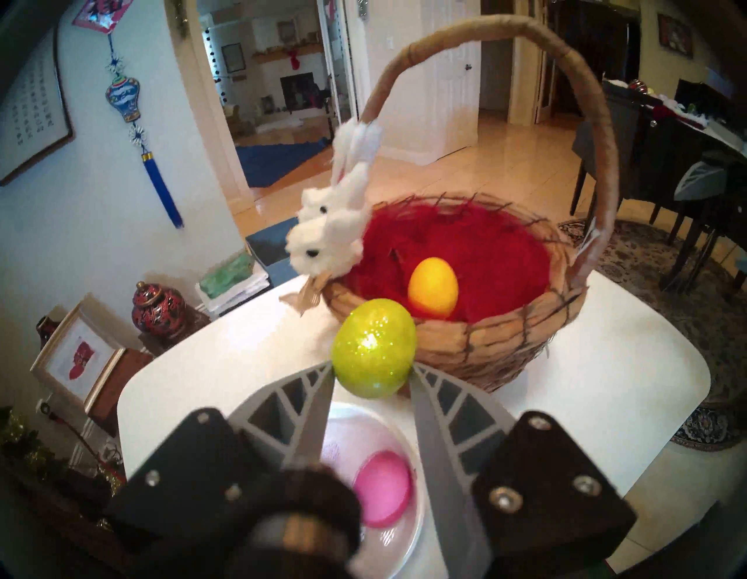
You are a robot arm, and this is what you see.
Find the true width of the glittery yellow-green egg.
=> 3.5 cm
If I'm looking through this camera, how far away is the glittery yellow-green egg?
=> 11.5 cm
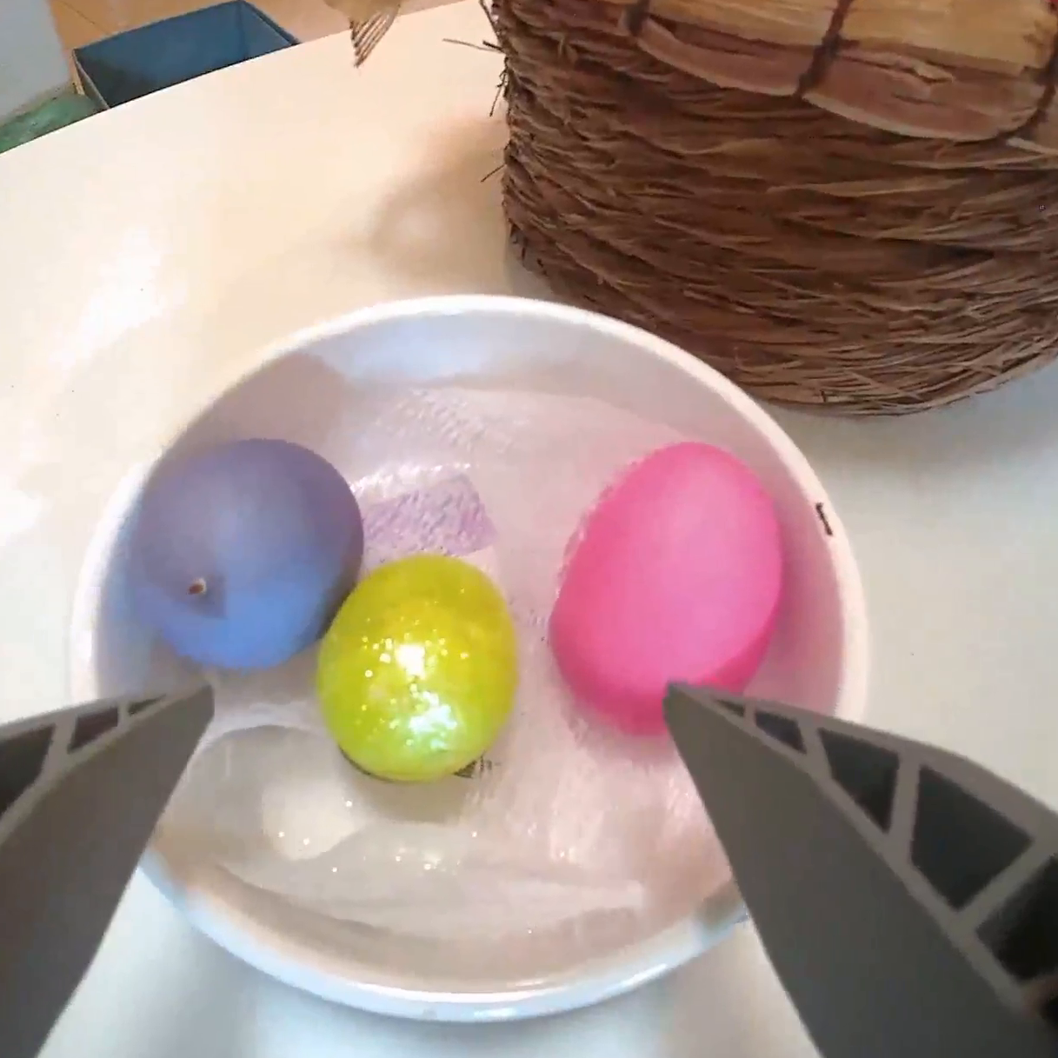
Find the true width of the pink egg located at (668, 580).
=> 3.9 cm
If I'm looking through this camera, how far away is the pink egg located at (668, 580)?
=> 14.4 cm
